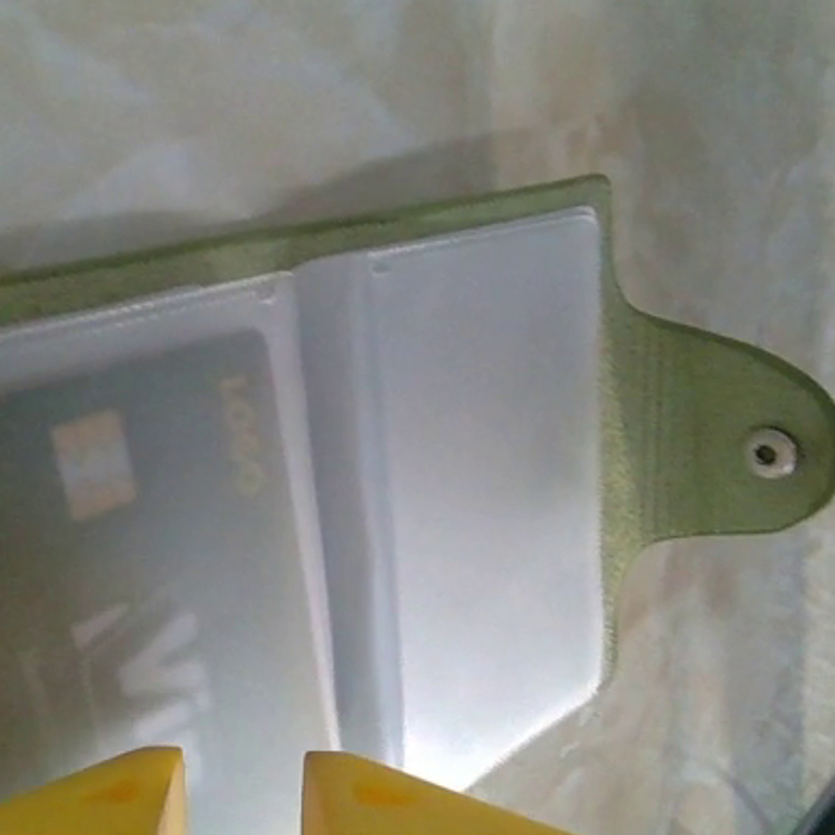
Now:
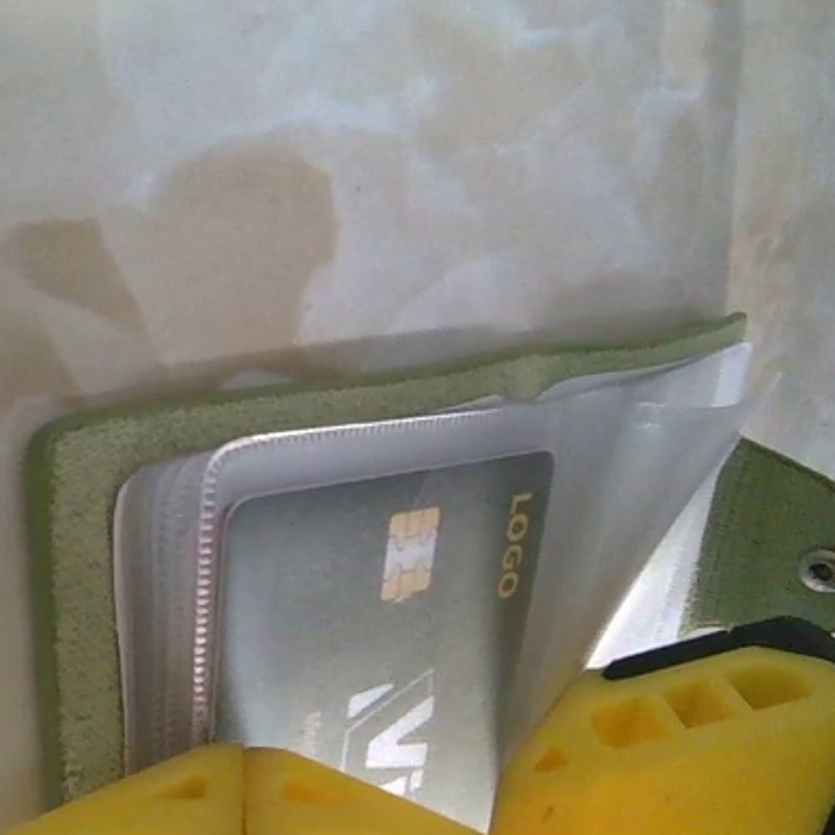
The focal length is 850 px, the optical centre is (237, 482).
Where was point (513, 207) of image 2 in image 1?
[198, 92]
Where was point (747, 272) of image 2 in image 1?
[560, 164]
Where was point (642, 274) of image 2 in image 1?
[406, 165]
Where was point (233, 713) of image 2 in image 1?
out of view
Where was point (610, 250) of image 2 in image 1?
[351, 139]
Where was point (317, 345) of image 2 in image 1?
out of view
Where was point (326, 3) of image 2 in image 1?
out of view
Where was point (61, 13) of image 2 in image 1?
out of view
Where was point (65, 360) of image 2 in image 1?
out of view
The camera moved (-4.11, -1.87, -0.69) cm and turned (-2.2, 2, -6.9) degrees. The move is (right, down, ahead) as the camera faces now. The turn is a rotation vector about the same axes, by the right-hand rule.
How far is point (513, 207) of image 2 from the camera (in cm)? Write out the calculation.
Match in image 1: (198, 92)
Lens distortion: small
With the camera's turn undone = (198, 92) rotated by (2.2, -2, 6.9) degrees = (217, 48)
Parallax in x = 217 - 513 = -296 px
Pixels from centre = 217 - 237 = -20 px
Depth = (focal length · move right - pixels from centre · move ahead) / parallax = (850 · (-4.11) - (-20) · (-0.69)) / (-296) = (-3493.5 - 13.8) / (-296) = -3507.3 / (-296) = 11.8 cm
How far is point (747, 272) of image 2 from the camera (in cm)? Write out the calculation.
Match in image 1: (560, 164)
Lens distortion: small
With the camera's turn undone = (560, 164) rotated by (2.2, -2, 6.9) degrees = (568, 171)
Parallax in x = 568 - 747 = -179 px
Pixels from centre = 568 - 237 = 331 px
Depth = (focal length · move right - pixels from centre · move ahead) / parallax = (850 · (-4.11) - 331 · (-0.69)) / (-179) = (-3493.5 - (-228.39)) / (-179) = -3265.11 / (-179) = 18.2 cm
